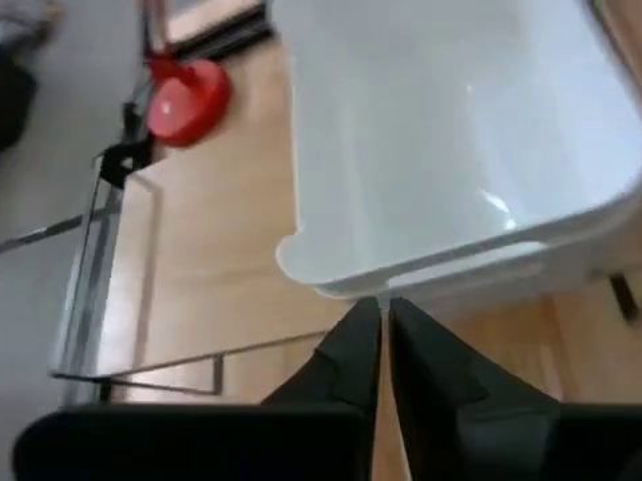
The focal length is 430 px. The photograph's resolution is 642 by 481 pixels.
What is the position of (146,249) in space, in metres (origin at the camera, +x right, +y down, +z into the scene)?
(-0.148, 0.007, 0.378)

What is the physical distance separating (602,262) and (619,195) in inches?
2.97

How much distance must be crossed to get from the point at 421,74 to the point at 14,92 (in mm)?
3647

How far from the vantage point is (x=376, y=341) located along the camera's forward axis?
0.257 ft

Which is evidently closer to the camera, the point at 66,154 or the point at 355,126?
the point at 355,126

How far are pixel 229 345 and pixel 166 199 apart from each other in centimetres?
15.8

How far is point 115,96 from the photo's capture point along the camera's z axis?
2653 mm

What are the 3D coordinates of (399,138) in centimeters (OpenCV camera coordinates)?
(5.4, -7.0, 29.5)

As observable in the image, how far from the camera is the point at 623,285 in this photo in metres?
0.319

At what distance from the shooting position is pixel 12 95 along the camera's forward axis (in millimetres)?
3078

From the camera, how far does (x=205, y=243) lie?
0.347 m

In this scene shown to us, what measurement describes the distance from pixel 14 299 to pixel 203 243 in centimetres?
249.0

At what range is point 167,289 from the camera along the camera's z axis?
1.141 ft

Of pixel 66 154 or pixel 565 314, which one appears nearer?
pixel 565 314

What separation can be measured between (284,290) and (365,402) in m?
0.240

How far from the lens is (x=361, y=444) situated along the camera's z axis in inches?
1.38

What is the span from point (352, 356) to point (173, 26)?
87.6 centimetres

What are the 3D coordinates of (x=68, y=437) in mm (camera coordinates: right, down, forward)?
(-20, 15, 35)

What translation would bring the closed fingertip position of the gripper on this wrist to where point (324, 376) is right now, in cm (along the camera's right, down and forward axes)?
(-1.7, 0.0, -4.3)

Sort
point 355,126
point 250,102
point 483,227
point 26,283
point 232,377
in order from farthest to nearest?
point 26,283
point 250,102
point 232,377
point 355,126
point 483,227

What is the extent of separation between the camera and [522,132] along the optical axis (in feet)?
0.827

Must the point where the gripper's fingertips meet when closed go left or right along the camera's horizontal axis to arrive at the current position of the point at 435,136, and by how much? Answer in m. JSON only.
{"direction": "right", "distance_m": 0.059}

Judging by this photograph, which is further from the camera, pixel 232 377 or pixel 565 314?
pixel 232 377

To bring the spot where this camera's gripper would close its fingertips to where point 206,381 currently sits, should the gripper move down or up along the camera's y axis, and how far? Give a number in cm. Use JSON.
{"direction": "down", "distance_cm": 13.5}

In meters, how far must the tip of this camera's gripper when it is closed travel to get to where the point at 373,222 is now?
0.173

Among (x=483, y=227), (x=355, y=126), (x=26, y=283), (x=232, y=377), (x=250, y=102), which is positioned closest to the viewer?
(x=483, y=227)

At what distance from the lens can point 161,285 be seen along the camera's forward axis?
35.4 cm
